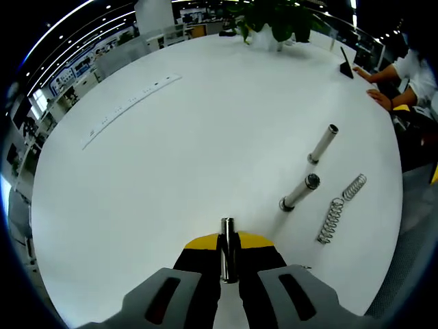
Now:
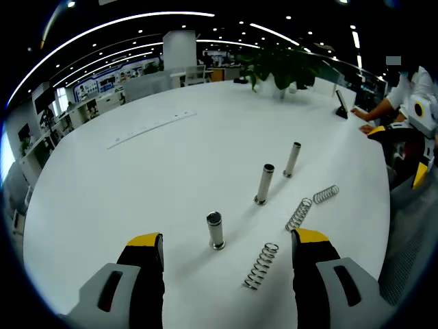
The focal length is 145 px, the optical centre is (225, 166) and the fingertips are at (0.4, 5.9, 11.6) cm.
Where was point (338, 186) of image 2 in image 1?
[364, 175]
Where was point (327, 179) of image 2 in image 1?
[350, 164]
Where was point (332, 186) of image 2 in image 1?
[359, 175]
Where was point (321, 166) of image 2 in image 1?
[344, 145]
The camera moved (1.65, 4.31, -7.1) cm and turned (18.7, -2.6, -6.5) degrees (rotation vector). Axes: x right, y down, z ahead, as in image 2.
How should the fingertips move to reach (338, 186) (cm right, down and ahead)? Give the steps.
Match in image 1: (364, 175)
Lens distortion: large, but it has little effect on this depth
Corrected for the turn = (364, 175) rotated by (-18.7, 2.6, 6.5) degrees = (387, 246)
Shift in y = 246 - 186 = 60 px
Pixels from centre = 246 - 166 = 80 px
Depth = (focal length * move down - pixels from centre * move ahead) / shift = (145 * 4.31 - 80 * (-7.1)) / 60 = (624.95 - (-568)) / 60 = 1192.95 / 60 = 19.9 cm
Right of the camera ~ 20.1 cm
Down from the camera ~ 3.7 cm
Offset = (right, down, depth) - fingertips = (20.1, 3.7, 19.9) - (0.4, 5.9, 11.6) = (19.7, -2.2, 8.3) cm
Between the fingers? no
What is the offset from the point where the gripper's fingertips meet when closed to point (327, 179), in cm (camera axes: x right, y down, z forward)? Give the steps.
Match in image 1: (350, 164)
Lens distortion: large, but it has little effect on this depth
Corrected for the turn = (350, 164) rotated by (-18.7, 2.6, 6.5) degrees = (368, 231)
Shift in y = 231 - 179 = 52 px
Pixels from centre = 231 - 166 = 65 px
Depth = (focal length * move down - pixels from centre * move ahead) / shift = (145 * 4.31 - 65 * (-7.1)) / 52 = (624.95 - (-461.5)) / 52 = 1086.45 / 52 = 20.9 cm
Right of the camera ~ 17.9 cm
Down from the camera ~ 2.3 cm
Offset = (right, down, depth) - fingertips = (17.9, 2.3, 20.9) - (0.4, 5.9, 11.6) = (17.5, -3.6, 9.3) cm
Between the fingers? no
